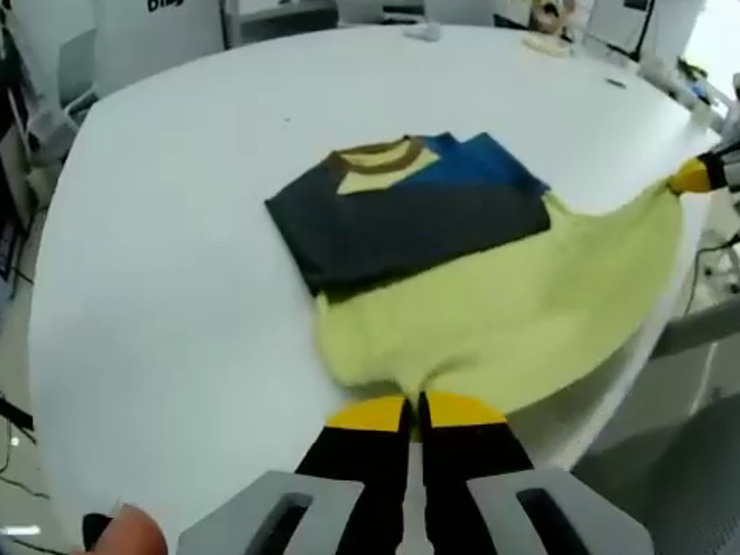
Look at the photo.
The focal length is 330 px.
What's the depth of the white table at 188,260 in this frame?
0.323 meters

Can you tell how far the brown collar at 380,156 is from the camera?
0.425 meters

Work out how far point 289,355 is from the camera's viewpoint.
0.271 meters

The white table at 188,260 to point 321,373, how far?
0.193 meters

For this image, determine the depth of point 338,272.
0.297 meters

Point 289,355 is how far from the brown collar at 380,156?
0.288 meters

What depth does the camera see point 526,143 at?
0.483 meters

